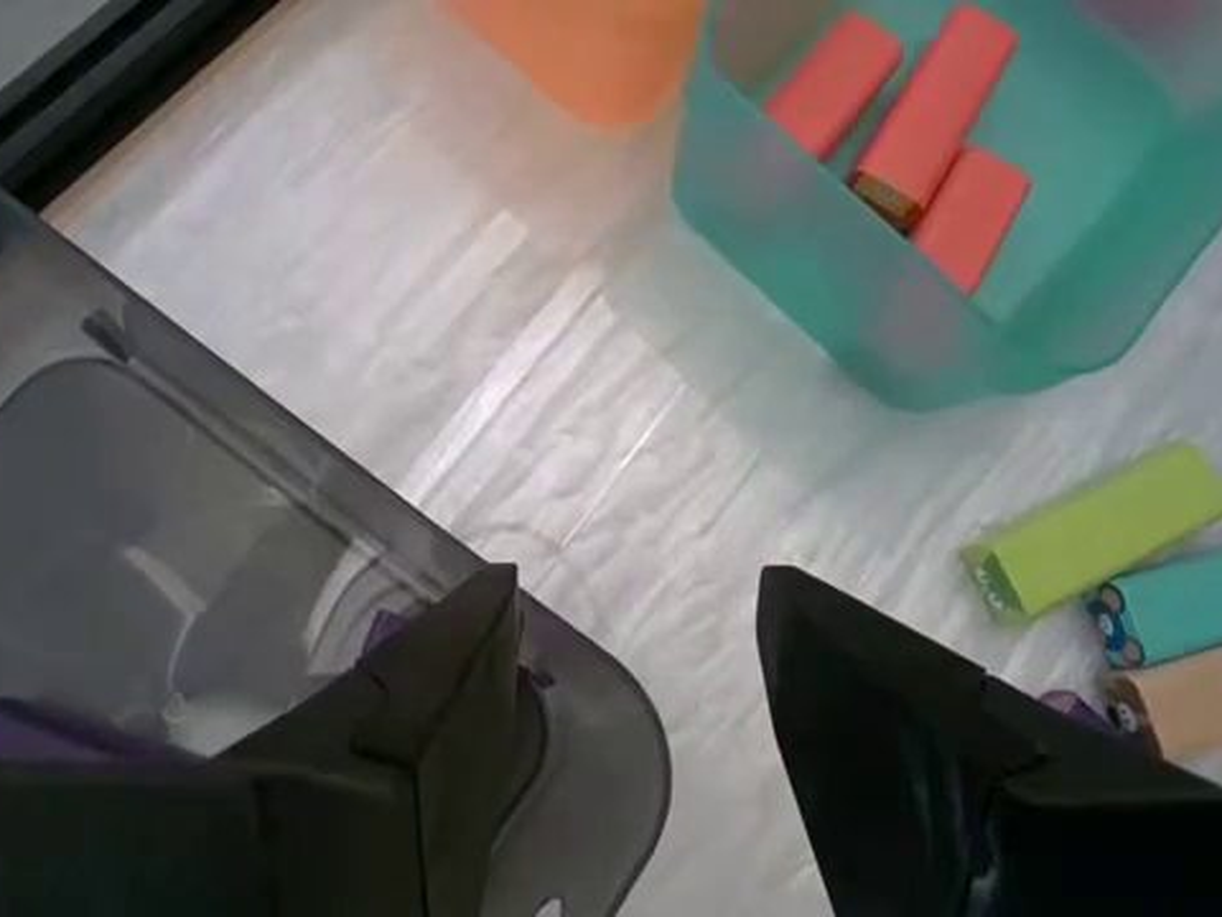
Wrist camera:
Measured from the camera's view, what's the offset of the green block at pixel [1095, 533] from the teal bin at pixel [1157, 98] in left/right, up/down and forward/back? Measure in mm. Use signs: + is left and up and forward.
58, -149, -53

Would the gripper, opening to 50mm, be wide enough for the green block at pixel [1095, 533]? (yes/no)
Yes

